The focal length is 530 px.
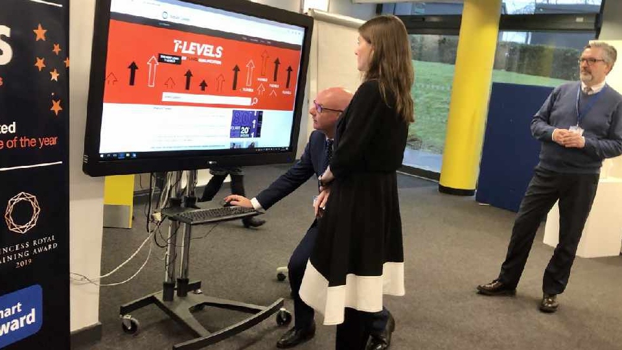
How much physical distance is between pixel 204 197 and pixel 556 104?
2444mm

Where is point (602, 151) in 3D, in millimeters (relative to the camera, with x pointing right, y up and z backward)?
(1636, 129, -2994)

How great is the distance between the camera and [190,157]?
2127mm

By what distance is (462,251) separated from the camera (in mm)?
4270

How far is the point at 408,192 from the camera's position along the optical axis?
21.0 ft

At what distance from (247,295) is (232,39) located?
151cm

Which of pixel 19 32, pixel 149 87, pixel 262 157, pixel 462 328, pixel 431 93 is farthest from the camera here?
pixel 431 93

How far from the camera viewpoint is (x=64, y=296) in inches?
75.4

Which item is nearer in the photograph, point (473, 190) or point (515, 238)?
point (515, 238)

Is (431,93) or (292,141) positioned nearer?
(292,141)

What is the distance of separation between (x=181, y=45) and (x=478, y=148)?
506 centimetres

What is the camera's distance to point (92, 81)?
1.75m

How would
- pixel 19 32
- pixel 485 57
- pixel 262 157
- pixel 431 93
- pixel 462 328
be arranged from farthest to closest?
pixel 431 93 > pixel 485 57 > pixel 462 328 > pixel 262 157 > pixel 19 32

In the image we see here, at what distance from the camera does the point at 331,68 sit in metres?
6.08

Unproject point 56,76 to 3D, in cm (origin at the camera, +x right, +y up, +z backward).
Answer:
(-83, 32, -174)

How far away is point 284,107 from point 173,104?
55 centimetres

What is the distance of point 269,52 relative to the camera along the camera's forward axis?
2236mm

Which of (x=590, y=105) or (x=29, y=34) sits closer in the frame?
(x=29, y=34)

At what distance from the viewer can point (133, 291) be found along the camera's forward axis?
2.89m

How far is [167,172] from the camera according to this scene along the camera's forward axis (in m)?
2.31

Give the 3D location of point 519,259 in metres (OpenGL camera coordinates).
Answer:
(1.29, -0.52, -3.28)

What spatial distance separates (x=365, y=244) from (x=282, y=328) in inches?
41.0

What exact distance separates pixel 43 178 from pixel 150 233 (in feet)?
2.43
